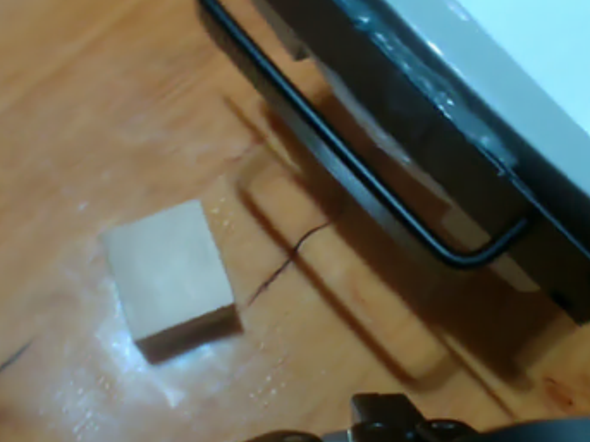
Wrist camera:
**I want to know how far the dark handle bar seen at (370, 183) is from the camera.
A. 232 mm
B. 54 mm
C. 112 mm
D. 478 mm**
A. 232 mm

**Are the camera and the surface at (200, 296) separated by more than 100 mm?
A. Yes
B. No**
A. Yes

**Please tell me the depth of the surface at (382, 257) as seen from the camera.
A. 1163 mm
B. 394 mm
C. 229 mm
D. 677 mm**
B. 394 mm

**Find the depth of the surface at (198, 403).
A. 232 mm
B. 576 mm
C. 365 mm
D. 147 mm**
C. 365 mm

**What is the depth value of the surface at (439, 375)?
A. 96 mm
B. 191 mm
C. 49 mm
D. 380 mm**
D. 380 mm

